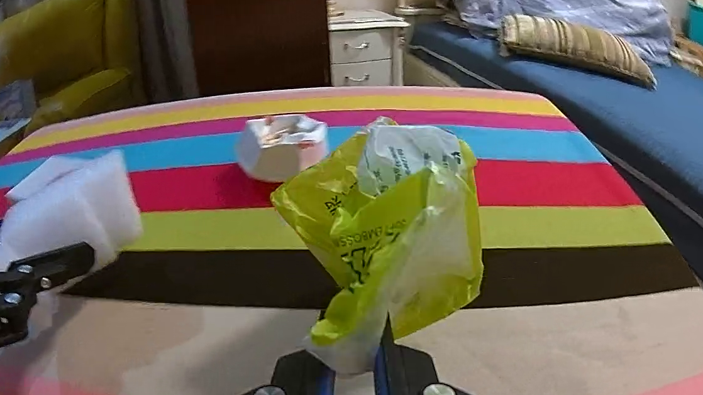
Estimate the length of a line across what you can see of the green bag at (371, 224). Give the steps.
Physical size ≈ 6.3 cm
Opposite edges: (326, 158), (437, 320)
Size in the image = √((437 - 326)² + (320 - 158)²) = 196 px
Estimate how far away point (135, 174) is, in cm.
31.5
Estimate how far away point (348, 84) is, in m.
1.576
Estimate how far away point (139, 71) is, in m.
1.417
